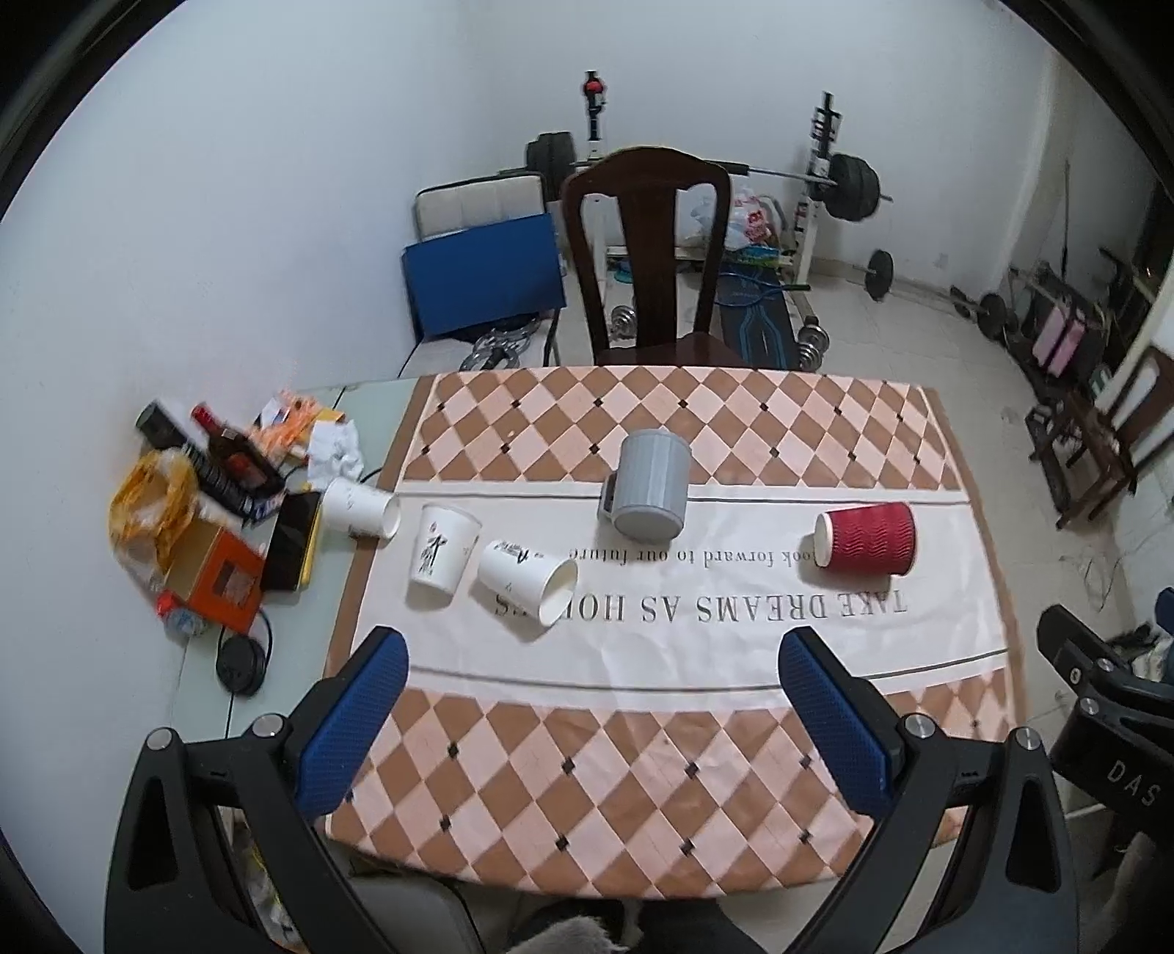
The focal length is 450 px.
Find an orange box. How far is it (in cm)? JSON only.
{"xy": [213, 574], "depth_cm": 39.9}
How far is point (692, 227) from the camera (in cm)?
176.5
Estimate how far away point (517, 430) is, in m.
0.60
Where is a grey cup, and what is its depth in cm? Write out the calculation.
Position in the image: (646, 494)
Endpoints: (638, 540), (651, 429)
Size in the image = sqrt((651 - 638)**2 + (540 - 429)**2) = 112 px
True size ~ 11.9 cm
Distance = focal length * true size / size in the image = 450 * 11.9 / 112 = 47.8 cm
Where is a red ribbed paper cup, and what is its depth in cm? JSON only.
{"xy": [870, 541], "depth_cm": 40.2}
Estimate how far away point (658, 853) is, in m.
0.32
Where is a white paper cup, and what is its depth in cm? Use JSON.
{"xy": [536, 581], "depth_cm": 41.0}
